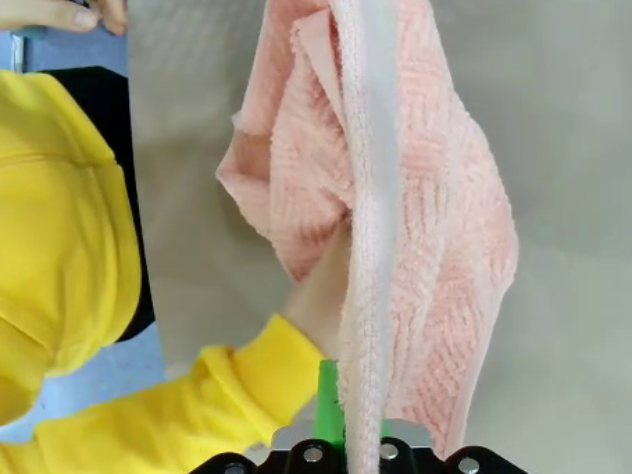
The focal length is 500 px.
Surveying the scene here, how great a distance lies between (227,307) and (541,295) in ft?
1.051

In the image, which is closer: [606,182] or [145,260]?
[606,182]

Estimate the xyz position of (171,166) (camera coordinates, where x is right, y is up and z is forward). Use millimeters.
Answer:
(-158, 77, 532)

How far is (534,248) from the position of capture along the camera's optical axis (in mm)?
438

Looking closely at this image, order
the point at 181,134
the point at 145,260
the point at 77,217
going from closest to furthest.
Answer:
the point at 77,217
the point at 181,134
the point at 145,260

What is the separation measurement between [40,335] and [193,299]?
17.5cm

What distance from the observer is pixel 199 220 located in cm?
52.8

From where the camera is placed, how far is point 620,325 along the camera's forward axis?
0.421 m

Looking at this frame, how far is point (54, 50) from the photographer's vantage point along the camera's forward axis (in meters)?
1.620

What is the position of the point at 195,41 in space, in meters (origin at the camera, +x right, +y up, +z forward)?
(-0.133, 0.212, 0.510)

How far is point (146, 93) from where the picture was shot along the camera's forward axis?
0.532m

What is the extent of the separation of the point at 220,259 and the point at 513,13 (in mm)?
385

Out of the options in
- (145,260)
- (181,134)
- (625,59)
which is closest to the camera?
(625,59)

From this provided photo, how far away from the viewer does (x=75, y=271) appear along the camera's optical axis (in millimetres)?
473

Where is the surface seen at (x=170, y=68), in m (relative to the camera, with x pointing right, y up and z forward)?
(-0.162, 0.185, 0.521)

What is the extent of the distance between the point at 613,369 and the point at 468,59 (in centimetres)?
33.4

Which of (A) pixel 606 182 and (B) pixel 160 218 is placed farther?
(B) pixel 160 218

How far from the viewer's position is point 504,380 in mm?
457

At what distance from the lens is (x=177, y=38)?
516 millimetres

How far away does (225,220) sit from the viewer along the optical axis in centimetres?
51.9

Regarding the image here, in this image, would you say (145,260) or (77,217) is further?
(145,260)

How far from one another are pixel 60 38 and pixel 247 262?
1602 mm

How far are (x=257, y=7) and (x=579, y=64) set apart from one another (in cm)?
32.6
